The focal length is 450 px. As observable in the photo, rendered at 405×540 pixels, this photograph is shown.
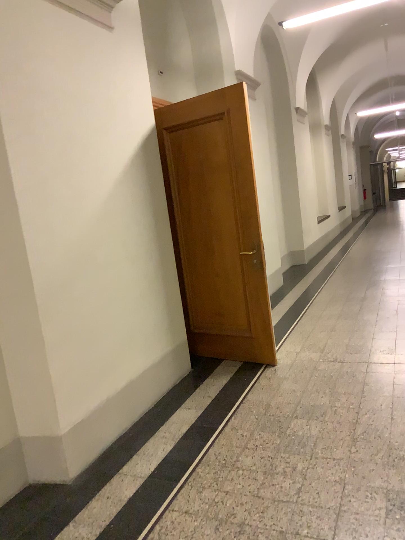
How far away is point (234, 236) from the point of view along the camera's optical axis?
12.7ft

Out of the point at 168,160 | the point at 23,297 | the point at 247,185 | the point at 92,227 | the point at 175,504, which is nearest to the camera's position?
the point at 175,504

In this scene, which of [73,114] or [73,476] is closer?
[73,476]

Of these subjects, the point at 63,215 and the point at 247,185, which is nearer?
the point at 63,215

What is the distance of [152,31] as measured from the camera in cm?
418

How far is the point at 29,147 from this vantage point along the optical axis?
2.44 meters

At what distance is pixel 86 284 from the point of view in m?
2.82

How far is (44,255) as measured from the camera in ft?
8.18

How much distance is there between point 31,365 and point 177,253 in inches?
77.9

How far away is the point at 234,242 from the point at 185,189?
0.69m

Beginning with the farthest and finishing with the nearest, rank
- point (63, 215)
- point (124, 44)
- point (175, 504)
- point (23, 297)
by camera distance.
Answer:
1. point (124, 44)
2. point (63, 215)
3. point (23, 297)
4. point (175, 504)

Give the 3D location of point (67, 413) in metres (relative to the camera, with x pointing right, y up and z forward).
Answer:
(-0.79, -0.88, 2.64)

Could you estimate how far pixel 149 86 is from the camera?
3771 millimetres

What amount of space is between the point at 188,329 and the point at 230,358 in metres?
0.48

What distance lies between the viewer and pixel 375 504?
208cm

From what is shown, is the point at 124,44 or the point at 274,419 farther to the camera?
the point at 124,44

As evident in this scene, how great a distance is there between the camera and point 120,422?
3043mm

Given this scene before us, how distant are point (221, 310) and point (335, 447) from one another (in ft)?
5.91

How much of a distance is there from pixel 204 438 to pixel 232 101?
2573 mm

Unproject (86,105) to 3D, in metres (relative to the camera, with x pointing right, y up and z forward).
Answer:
(-0.75, 1.03, 2.92)

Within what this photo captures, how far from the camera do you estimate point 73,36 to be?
112 inches

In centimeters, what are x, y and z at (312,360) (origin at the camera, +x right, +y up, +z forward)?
(95, -83, 385)

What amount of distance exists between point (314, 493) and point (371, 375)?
1.44m
